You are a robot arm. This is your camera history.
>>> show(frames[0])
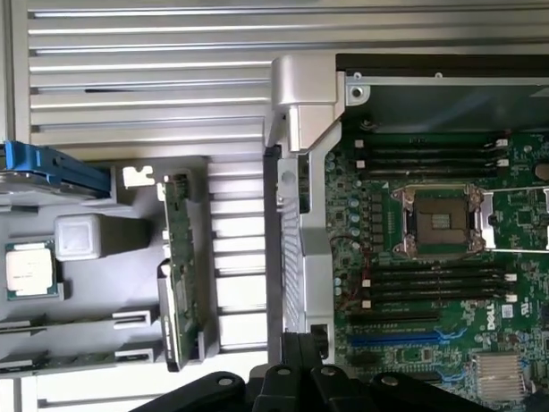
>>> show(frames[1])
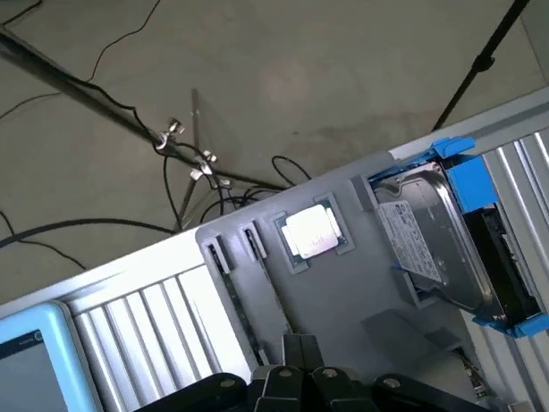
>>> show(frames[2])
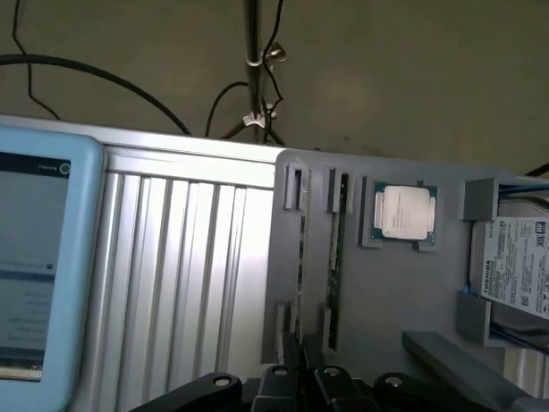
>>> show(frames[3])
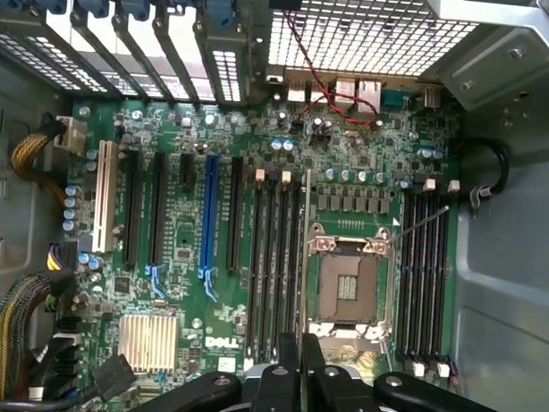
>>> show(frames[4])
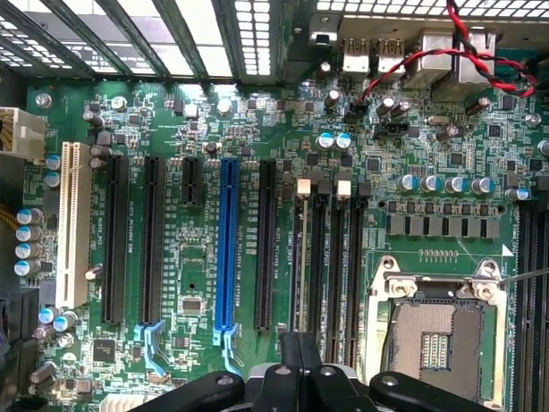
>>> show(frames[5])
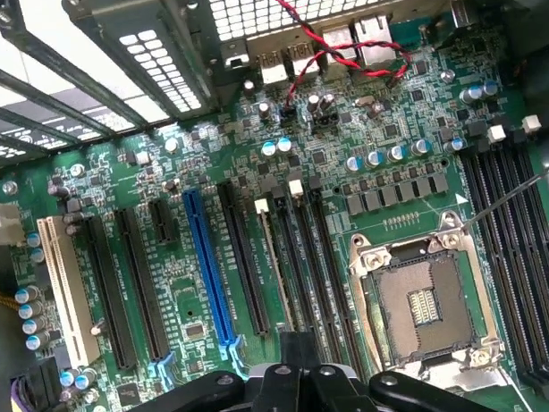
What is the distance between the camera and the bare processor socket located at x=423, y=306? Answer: That's 8.2 in.
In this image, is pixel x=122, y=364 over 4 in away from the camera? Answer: Yes
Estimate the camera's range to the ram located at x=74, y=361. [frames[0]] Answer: 13.3 in, roughly.
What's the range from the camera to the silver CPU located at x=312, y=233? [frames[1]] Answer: It's roughly 12.8 in from the lens.
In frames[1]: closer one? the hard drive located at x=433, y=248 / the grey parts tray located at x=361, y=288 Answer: The hard drive sits closer.
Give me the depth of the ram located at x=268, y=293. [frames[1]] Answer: That's 13.2 in.
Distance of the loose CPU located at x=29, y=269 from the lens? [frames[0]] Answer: 13.0 in or so.
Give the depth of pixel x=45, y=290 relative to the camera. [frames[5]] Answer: Close to 8.1 in.
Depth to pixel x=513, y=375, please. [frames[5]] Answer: 8.1 in, roughly.
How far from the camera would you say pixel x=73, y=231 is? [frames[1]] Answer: Somewhere near 46.7 in.
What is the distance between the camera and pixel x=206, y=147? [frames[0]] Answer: Estimated at 14.6 in.
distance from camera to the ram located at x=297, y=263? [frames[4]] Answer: Approximately 7.6 in.
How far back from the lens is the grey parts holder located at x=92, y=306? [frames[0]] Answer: Around 13.6 in.
